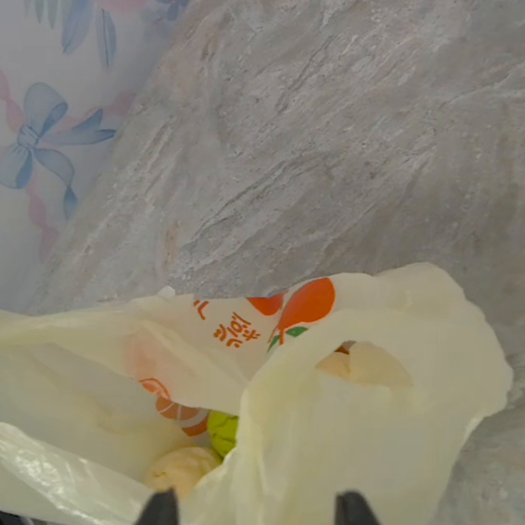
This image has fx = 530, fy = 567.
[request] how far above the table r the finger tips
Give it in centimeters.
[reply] 32.5 cm
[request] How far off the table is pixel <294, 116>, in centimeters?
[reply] 0.0 cm
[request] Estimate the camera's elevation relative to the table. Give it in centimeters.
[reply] 41.7 cm
